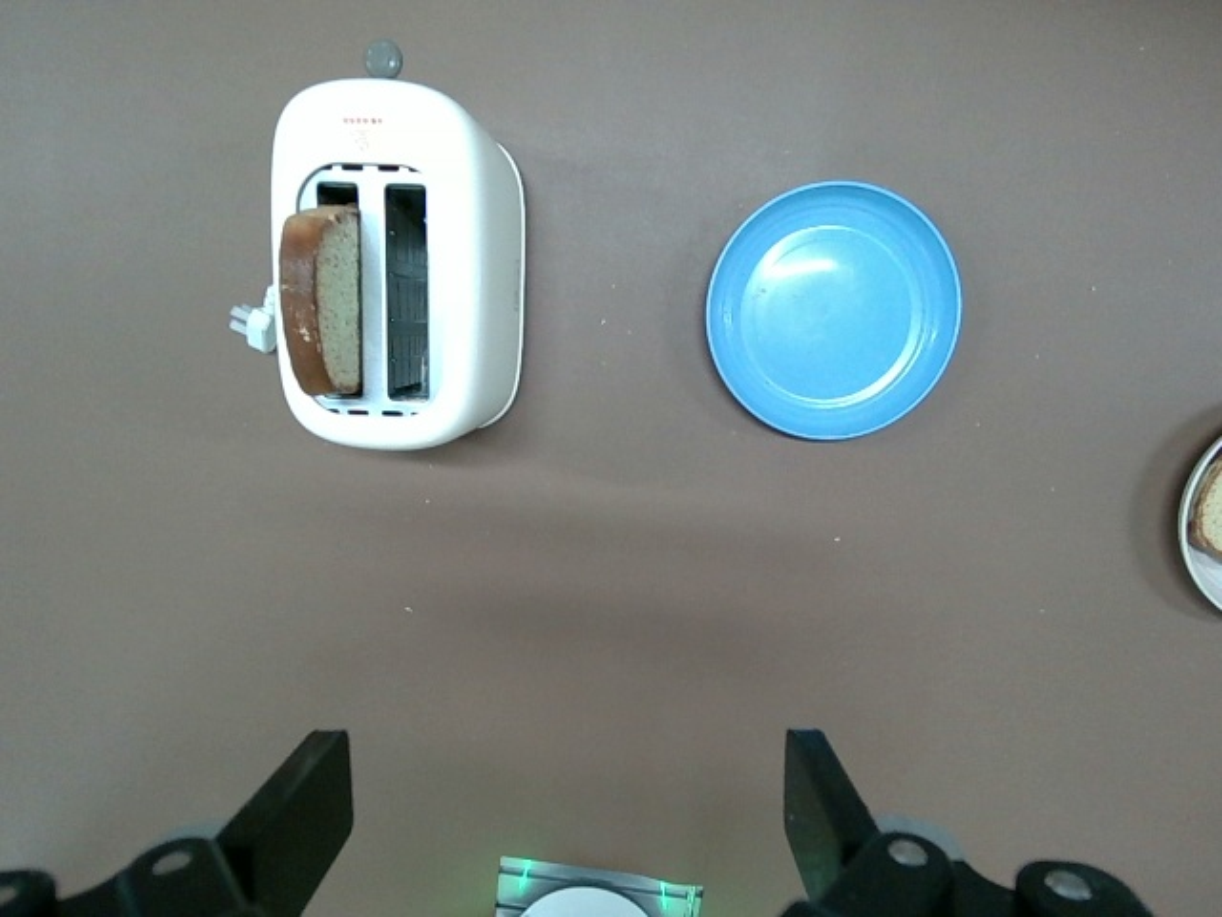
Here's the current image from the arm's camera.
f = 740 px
Query: If a printed copy of the photo were rotated by 180 degrees once, where would the blue plate near x=833, y=291 be, right or left?
A: left
B: right
Result: A
Query: Hit the blue plate near x=833, y=291 from its right side, as seen in the image: would it move toward the picture's middle?
A: no
B: yes
Result: B
